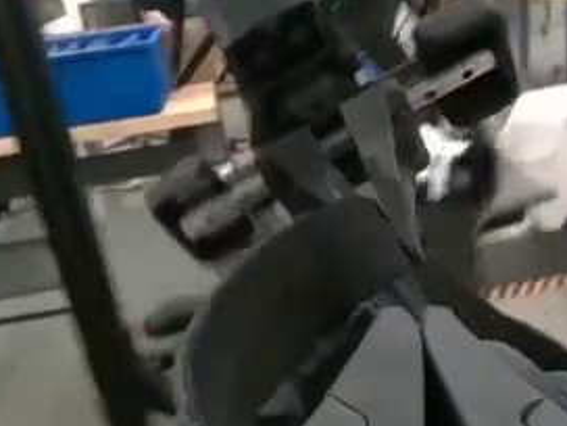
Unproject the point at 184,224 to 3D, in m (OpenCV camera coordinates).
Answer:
(-0.046, 0.006, 0.327)

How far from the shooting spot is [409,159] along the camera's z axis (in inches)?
12.66

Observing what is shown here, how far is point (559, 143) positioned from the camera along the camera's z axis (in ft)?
10.144

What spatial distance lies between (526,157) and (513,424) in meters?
3.270

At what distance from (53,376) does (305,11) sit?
2.417 meters

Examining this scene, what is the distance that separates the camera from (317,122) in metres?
0.323

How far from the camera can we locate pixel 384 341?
9.0 centimetres

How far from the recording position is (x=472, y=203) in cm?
59.0

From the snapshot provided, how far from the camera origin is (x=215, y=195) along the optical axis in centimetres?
33.1

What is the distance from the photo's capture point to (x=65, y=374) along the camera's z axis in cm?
247.4

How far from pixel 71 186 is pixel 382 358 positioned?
55.3 centimetres

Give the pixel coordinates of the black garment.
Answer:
(305, 295)

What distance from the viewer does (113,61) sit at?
2.111 metres

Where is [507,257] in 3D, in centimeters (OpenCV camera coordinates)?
(95.9, 19.2, 280.3)
